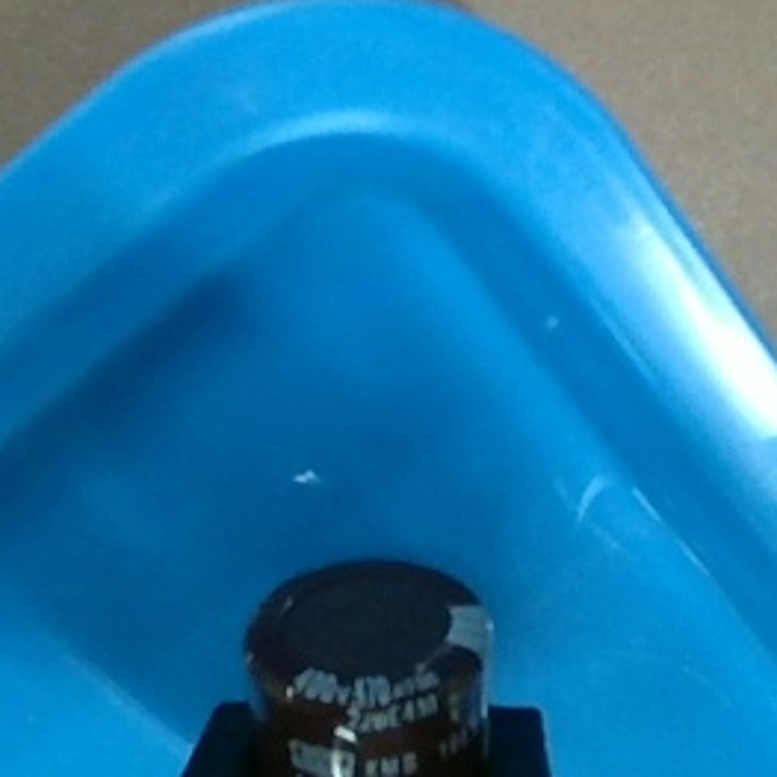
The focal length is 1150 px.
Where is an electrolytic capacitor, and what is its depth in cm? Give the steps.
Pixel: (370, 775)
Endpoints: (261, 776), (485, 776)
Apparent size = 485 - 261 = 224 px
True size ~ 2.7 cm
Distance = focal length * true size / apparent size = 1150 * 2.7 / 224 = 13.9 cm
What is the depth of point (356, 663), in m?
0.14
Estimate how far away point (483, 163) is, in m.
0.12
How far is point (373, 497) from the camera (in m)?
0.16
